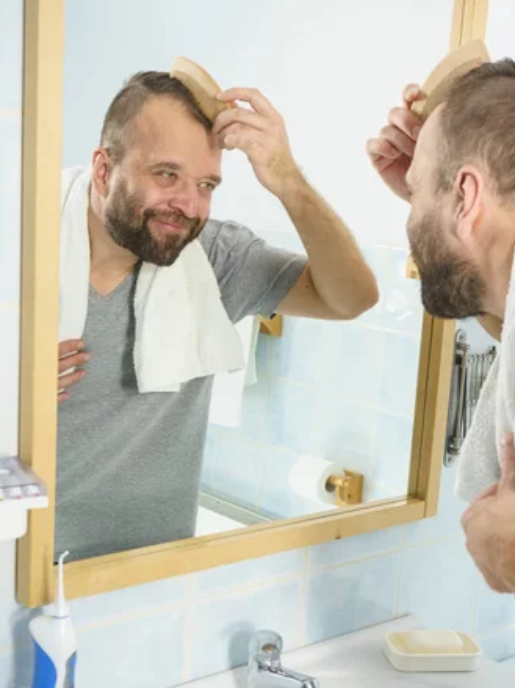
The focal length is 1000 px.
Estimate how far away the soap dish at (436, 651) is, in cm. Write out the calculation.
Endpoints: (382, 651), (479, 651)
Actual span ≈ 14.5 cm
Span in pixels = 479 - 382 = 97 px
Depth = focal length × actual span / span in pixels = 1000 × 14.5 / 97 = 149.5 cm
